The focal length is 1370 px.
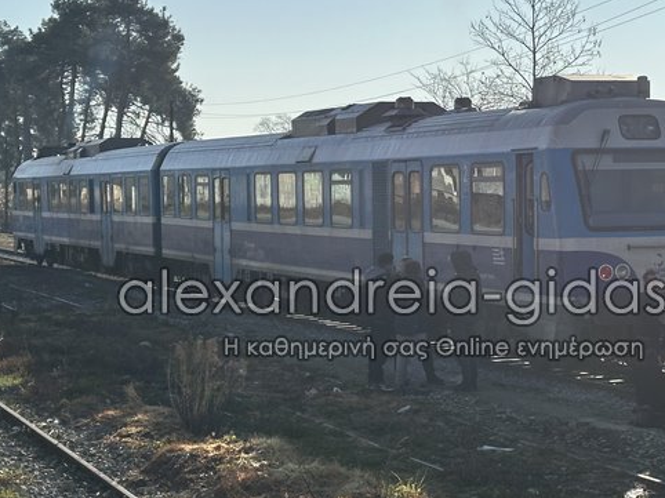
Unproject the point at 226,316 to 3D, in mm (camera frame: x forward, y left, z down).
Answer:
(24349, 1858, 1198)

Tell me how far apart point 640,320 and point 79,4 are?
189 ft

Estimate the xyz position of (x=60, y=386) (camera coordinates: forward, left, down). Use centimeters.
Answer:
(1695, 333, 169)

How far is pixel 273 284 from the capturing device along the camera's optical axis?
2353 centimetres

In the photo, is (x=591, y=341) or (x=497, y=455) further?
(x=591, y=341)

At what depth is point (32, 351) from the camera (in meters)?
20.3

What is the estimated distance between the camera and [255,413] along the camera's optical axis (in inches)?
583

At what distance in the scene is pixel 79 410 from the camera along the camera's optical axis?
51.0 feet

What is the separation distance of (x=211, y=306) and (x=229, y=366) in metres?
7.98

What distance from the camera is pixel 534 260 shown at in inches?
612

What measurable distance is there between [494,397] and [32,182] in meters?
27.0

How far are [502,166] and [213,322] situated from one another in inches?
337

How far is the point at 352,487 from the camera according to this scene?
1071 centimetres

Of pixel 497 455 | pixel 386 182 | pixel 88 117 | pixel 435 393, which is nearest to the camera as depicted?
pixel 497 455

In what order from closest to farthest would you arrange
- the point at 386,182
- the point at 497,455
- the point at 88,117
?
1. the point at 497,455
2. the point at 386,182
3. the point at 88,117

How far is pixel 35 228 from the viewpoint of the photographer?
40.0 meters

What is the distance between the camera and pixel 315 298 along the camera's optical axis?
2203 centimetres

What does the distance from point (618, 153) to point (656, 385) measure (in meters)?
3.27

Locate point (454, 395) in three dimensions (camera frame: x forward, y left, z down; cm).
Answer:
(1559, -140, 167)

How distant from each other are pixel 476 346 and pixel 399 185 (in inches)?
138

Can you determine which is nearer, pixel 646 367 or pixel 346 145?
pixel 646 367

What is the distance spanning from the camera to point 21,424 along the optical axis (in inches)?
574

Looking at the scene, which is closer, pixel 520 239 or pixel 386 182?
pixel 520 239
